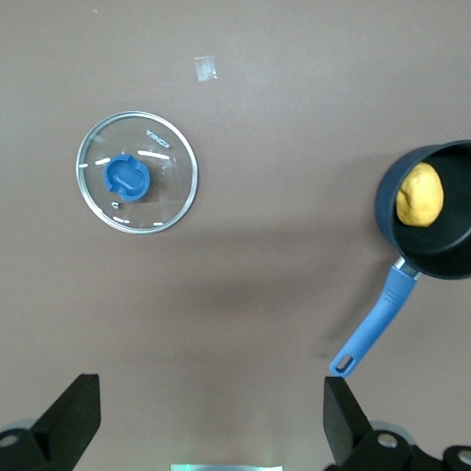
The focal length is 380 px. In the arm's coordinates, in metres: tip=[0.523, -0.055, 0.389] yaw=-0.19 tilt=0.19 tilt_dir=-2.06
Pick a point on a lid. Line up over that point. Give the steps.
Lid: at (137, 173)
Spot straight below the gripper: (245, 209)
Error right in the image ≈ -0.136 m
Error up in the image ≈ 0.058 m
Image right, in the arm's axes = (cos(yaw), sin(yaw)) = (cos(-0.19), sin(-0.19)) = (0.982, -0.189)
Image up, in the arm's axes = (-sin(yaw), cos(yaw)) = (0.189, 0.982)
Move = error right × image right + error up × image up = -0.136 × (0.982, -0.189) + 0.058 × (0.189, 0.982) = (-0.123, 0.083) m
New position = tip + move = (0.523, -0.055) + (-0.123, 0.083) = (0.400, 0.028) m
Distance to move = √((-0.123)² + 0.083²) = 0.148 m
Lined up to begin with (within 0.02 m)? 0.148 ≥ 0.02, so no
